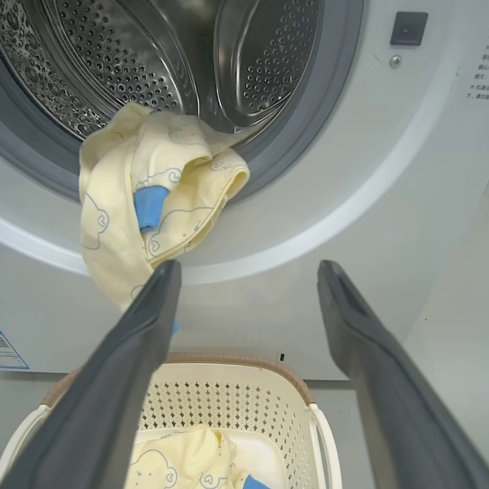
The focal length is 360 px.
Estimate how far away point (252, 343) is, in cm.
44.5
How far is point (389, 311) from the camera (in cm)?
40.4
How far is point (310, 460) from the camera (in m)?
0.34
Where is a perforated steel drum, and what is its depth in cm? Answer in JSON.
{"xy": [112, 38], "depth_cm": 57.2}
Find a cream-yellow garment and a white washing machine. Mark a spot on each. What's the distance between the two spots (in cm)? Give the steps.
Cream-yellow garment: at (148, 197), depth ≈ 29.4 cm
White washing machine: at (438, 183), depth ≈ 30.0 cm
Offset in the image plane ≈ 24.2 cm
Depth offset = 30.0 - 29.4 = 0.6 cm
Distance = √(offset in the image plane² + depth offset²) = √(24.2² + 0.6²) = 24.2 cm
